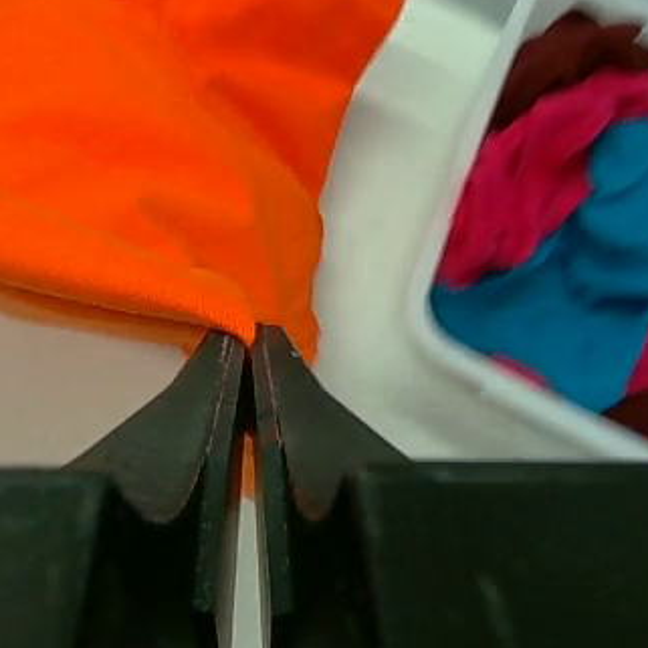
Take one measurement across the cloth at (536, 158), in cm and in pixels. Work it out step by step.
Physical size ≈ 6.8 cm
Endpoints: (509, 127), (576, 205)
Size in pixels = √((576 - 509)² + (205 - 127)²) = 103 px
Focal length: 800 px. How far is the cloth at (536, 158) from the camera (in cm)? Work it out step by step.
Depth = focal length × physical size / size in pixels = 800 × 6.8 / 103 = 52.8 cm
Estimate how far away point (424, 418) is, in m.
0.548
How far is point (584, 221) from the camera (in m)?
0.520
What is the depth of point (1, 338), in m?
0.518
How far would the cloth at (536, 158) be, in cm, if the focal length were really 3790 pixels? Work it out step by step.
Depth = focal length × physical size / size in pixels = 3790 × 6.8 / 103 = 250.2 cm
